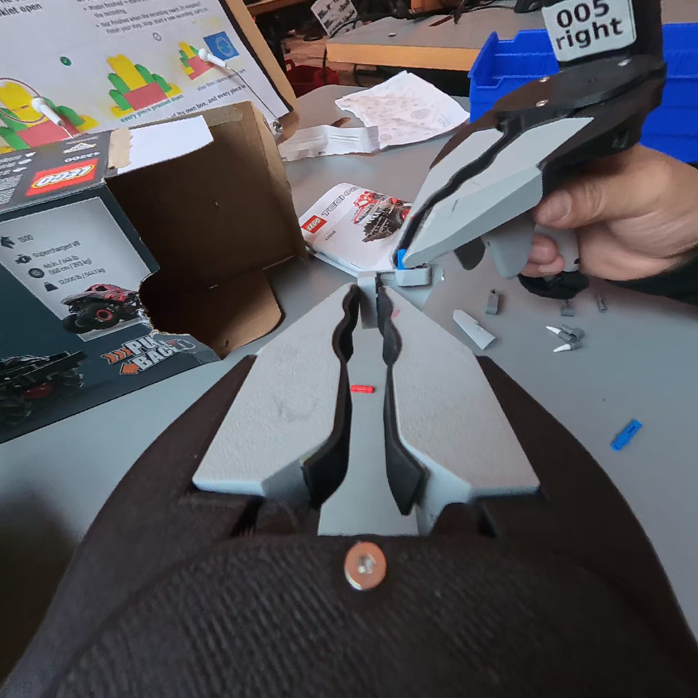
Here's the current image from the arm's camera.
line length the grey lego beam near (410, 276) to the blue bin near (696, 99) = 37.3 cm
the grey panel near (473, 329) depth (from camera) = 25.5 cm
pixel (134, 466) depth = 7.1 cm
deeper object, the grey table near (629, 356) vs the blue pin near (626, 434) = the grey table
farthest of the red pin near (362, 389) and the blue bin near (696, 99) = the blue bin
measured depth of the torn-open lego box near (88, 266) = 19.2 cm
deeper of the instruction booklet near (354, 225) and the grey lego beam near (410, 276) = the instruction booklet
